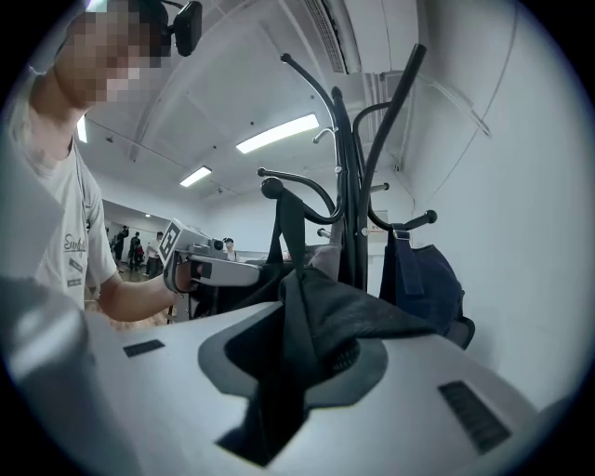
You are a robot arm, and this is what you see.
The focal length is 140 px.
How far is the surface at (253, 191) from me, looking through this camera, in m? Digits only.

3.477

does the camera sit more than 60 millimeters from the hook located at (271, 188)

Yes.

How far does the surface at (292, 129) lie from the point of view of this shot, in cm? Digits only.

146.9

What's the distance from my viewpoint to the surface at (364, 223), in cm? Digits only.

18.2

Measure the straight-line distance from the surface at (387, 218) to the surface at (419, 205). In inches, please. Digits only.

22.2

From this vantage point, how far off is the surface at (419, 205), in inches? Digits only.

68.2

